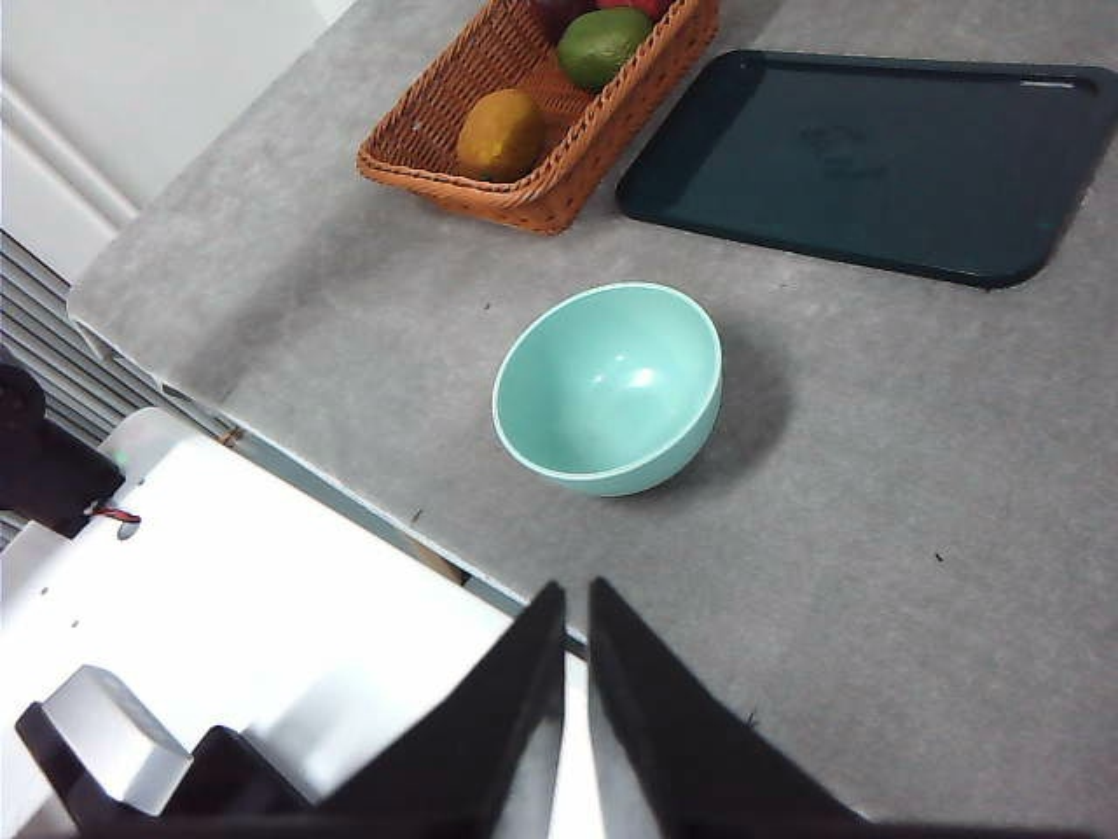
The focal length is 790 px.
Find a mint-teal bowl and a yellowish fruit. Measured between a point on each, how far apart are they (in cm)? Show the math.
Mint-teal bowl: pixel (610, 390), depth ~ 45.6 cm
Yellowish fruit: pixel (502, 131), depth ~ 54.7 cm
Gap across the image ~ 19.6 cm
Depth gap = 54.7 - 45.6 = 9.1 cm
Straight-line distance = sqrt(gap across the image**2 + depth gap**2) = sqrt(19.6**2 + 9.1**2) = 21.6 cm
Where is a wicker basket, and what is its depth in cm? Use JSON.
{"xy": [439, 147], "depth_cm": 62.6}
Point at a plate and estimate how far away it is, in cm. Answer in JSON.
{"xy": [874, 158], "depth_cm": 47.4}
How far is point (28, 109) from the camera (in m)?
1.265
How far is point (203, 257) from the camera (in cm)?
71.1
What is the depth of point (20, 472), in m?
0.504
